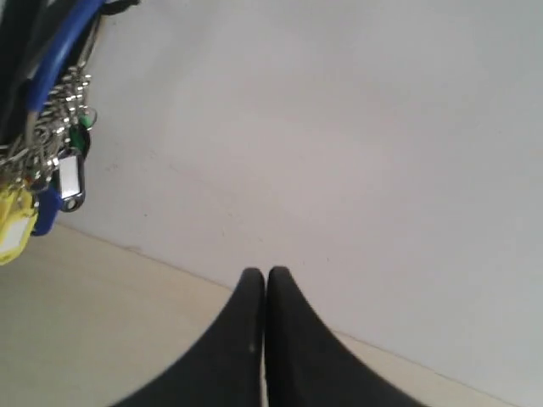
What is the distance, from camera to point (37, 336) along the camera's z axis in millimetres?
412

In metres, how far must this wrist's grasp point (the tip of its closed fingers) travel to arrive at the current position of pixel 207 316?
0.457

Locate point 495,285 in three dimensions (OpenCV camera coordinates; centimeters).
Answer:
(32.9, 14.5, 61.9)

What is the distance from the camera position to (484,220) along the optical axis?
536mm

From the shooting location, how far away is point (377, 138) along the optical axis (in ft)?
1.493

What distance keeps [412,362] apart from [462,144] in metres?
0.450

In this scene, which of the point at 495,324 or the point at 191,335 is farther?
the point at 495,324

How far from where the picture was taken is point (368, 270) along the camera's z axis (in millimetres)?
591

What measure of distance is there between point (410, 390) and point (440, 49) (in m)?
0.540

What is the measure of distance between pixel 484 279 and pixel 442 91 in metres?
0.326

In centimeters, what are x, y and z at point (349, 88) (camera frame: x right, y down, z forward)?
(7.9, -9.8, 41.8)

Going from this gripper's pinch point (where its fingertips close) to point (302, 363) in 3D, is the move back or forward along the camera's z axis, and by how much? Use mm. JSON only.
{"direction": "back", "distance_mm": 49}

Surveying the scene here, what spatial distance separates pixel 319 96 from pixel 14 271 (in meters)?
0.368

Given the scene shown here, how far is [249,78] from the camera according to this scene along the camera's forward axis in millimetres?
406

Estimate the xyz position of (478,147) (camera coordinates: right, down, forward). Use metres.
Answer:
(0.230, -0.044, 0.467)

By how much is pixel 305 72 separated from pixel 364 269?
30.7 cm

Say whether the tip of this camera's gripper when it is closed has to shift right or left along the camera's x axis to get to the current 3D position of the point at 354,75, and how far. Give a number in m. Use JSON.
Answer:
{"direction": "right", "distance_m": 0.082}

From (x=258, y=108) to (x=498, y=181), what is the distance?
300 millimetres

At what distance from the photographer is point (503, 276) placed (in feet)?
1.991

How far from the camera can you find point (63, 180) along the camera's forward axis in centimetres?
26.5

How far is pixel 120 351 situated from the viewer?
0.449 meters

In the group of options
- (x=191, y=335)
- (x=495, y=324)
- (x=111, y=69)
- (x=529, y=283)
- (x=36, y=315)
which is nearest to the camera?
(x=111, y=69)

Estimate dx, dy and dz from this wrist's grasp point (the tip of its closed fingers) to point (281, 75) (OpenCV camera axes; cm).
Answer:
(1.1, -13.9, 28.6)

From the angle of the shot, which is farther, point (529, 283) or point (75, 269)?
point (529, 283)

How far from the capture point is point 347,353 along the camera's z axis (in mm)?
76

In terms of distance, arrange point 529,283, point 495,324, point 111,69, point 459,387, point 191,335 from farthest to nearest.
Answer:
point 459,387
point 495,324
point 529,283
point 191,335
point 111,69

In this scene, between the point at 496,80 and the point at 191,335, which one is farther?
the point at 191,335
